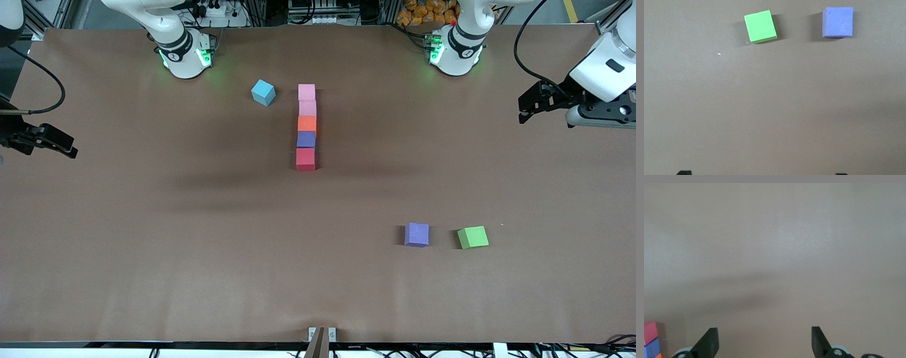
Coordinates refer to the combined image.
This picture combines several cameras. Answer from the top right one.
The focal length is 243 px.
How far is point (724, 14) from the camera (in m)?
0.60
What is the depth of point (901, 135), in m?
0.63
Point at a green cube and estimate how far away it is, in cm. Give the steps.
Position in the image: (760, 26)
Edge pixels: (757, 12), (763, 41)
Size in the image = √((763 − 757)² + (41 − 12)²) = 30 px
Real size ≈ 6.4 cm
Distance from the camera = focal length × real size / size in the image = 243 × 6.4 / 30 = 51.8 cm
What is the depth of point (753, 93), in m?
0.63
